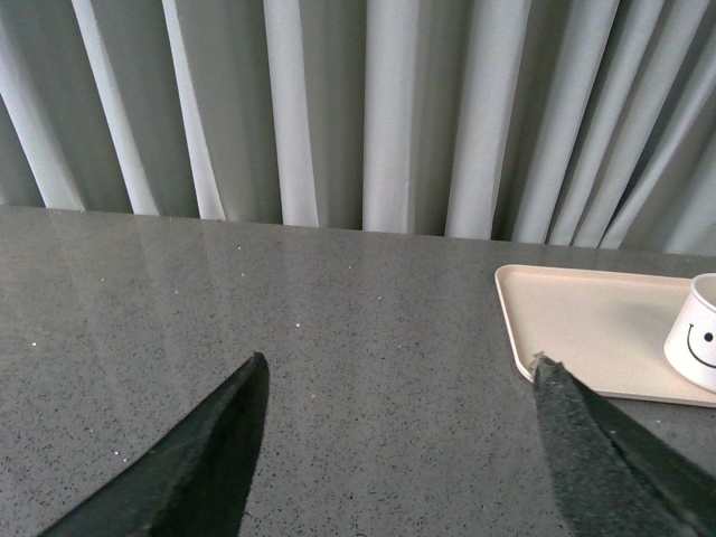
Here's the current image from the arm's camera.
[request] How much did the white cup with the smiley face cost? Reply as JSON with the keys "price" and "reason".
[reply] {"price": null, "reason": "The photo doesn't show what the cup cost, so I can't tell."}
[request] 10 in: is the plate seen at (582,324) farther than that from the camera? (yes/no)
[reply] yes
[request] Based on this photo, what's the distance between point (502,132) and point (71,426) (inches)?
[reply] 23.2 in
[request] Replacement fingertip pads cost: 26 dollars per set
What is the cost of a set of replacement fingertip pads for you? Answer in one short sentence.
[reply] A set of replacement fingertip pads costs 26 dollars.
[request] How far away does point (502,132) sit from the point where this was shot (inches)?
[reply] 23.6 in
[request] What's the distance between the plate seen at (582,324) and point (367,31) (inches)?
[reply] 17.2 in
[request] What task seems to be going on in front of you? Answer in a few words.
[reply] Possibly moving a cup on or off a tray.
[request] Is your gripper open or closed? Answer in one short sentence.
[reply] My gripper is open.
